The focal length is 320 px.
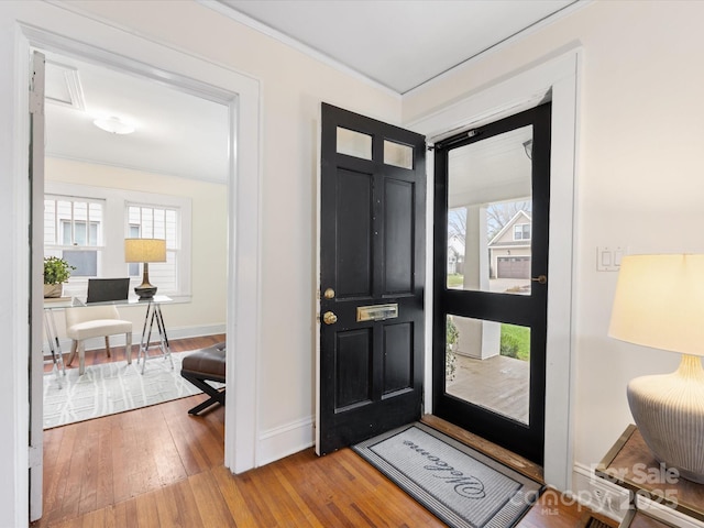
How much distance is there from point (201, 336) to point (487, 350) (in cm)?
454

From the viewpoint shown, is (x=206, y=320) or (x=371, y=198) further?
(x=206, y=320)

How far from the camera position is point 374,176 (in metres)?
2.15

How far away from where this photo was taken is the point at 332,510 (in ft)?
5.10

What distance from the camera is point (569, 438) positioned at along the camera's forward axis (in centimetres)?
164

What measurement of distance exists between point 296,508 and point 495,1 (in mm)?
2735

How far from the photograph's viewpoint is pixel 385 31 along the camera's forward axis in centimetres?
188

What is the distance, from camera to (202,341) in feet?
16.1

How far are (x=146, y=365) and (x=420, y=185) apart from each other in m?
3.63

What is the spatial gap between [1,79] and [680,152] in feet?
9.13

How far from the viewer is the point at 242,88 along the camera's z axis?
180 centimetres

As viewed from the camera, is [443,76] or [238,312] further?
[443,76]

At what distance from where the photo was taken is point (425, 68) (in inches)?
88.0

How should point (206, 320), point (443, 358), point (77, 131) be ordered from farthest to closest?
point (206, 320) → point (77, 131) → point (443, 358)

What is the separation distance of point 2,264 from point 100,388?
7.60ft

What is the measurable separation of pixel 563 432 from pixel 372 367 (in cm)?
109

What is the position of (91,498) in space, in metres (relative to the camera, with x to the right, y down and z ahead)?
(-1.31, 1.18, 1.62)

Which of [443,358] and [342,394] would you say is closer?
[342,394]

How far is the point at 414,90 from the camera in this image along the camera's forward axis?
2.49 metres

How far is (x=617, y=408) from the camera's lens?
1.51 m

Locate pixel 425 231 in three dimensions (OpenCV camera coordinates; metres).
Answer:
(0.55, -0.24, 2.41)

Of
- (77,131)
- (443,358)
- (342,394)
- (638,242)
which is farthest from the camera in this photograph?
(77,131)

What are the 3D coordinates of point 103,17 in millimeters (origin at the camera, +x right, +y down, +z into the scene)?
(-1108, -1103, 1440)
